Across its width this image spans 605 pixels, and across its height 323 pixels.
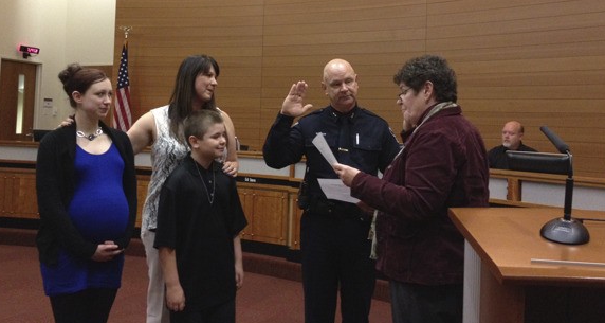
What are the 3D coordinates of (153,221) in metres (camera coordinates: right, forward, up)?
(-0.60, 2.27, -0.24)

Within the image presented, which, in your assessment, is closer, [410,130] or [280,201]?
[410,130]

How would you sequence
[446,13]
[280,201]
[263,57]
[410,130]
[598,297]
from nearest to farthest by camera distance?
[598,297]
[410,130]
[280,201]
[446,13]
[263,57]

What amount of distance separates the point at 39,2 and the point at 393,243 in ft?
33.2

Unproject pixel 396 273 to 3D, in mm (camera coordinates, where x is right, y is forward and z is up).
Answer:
(294, 1766, -352)

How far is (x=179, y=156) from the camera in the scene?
7.50ft

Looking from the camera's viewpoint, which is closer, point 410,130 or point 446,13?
point 410,130

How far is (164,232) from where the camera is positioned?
2.02m

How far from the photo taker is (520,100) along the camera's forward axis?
5.67 m

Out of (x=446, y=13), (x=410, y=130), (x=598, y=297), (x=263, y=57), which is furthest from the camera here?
(x=263, y=57)

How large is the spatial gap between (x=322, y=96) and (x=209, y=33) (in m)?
1.91

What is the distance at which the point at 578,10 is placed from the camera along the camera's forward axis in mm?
5296

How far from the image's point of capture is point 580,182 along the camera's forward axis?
325cm

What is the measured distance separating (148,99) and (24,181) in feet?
7.81

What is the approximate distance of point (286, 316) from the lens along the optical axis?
3.97 metres

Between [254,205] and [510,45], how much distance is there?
3.05m

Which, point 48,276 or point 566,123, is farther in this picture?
point 566,123

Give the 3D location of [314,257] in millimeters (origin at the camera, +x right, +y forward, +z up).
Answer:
(53, 2434, -416)

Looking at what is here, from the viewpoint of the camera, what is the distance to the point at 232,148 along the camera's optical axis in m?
2.50

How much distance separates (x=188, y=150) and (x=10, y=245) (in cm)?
473

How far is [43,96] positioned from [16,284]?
6755 mm

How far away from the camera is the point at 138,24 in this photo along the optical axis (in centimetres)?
805

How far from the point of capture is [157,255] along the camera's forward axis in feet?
7.37
